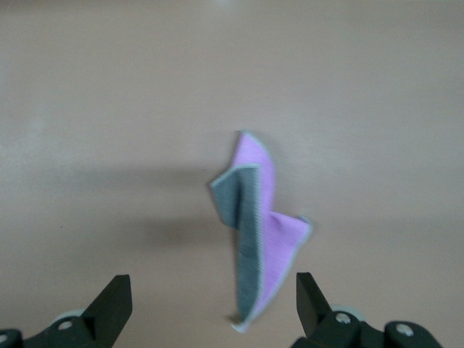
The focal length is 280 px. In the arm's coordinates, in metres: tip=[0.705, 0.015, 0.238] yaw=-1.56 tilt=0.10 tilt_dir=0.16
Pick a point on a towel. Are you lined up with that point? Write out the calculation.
Towel: at (257, 228)
Going straight down, the gripper lands at: (227, 214)
Offset right in the image ≈ 0.040 m
Offset up in the image ≈ -0.013 m
Image right, in the arm's axes = (cos(yaw), sin(yaw)) = (cos(-1.56), sin(-1.56)) = (0.011, -1.000)
Image up, in the arm's axes = (-sin(yaw), cos(yaw)) = (1.000, 0.011)
Move = offset right × image right + offset up × image up = 0.040 × (0.011, -1.000) + (-0.013) × (1.000, 0.011) = (-0.013, -0.040) m
Target = tip + move = (0.705, 0.015) + (-0.013, -0.040) = (0.692, -0.025) m
Length of the move = √((-0.013)² + (-0.040)²) = 0.042 m
Lined up (within 0.02 m)? 0.042 ≥ 0.02, so no
